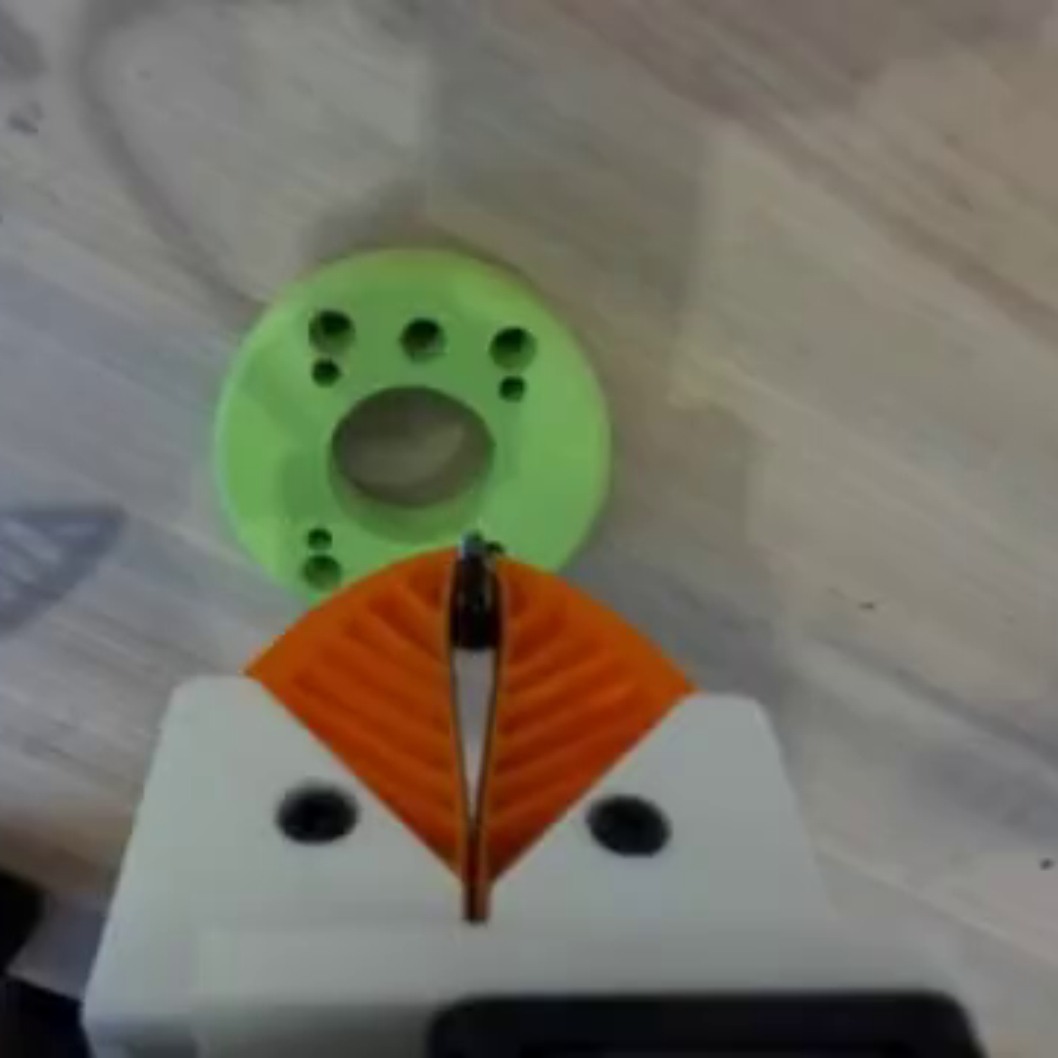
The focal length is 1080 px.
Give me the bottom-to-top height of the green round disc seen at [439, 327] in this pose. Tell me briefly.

It's 0.021 meters tall.

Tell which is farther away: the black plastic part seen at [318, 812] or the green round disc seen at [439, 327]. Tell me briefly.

The green round disc.

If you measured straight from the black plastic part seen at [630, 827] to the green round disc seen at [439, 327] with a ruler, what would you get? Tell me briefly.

I'd say 0.141 meters.

